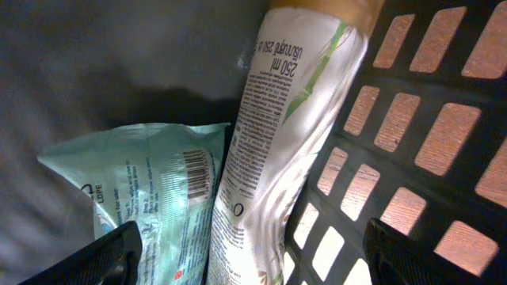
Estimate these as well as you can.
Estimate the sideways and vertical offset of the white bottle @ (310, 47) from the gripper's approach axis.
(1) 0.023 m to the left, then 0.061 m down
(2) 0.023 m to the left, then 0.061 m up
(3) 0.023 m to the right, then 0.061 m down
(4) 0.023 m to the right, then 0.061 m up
(4) 0.023 m to the right, then 0.061 m up
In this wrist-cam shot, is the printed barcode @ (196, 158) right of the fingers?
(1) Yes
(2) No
(2) No
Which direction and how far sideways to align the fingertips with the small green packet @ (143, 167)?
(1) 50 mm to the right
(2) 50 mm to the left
(2) 50 mm to the left
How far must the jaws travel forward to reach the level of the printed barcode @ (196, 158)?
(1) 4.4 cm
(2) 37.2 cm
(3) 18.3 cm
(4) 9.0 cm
(1) 4.4 cm
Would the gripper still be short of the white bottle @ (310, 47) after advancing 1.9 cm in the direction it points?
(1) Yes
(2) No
(1) Yes
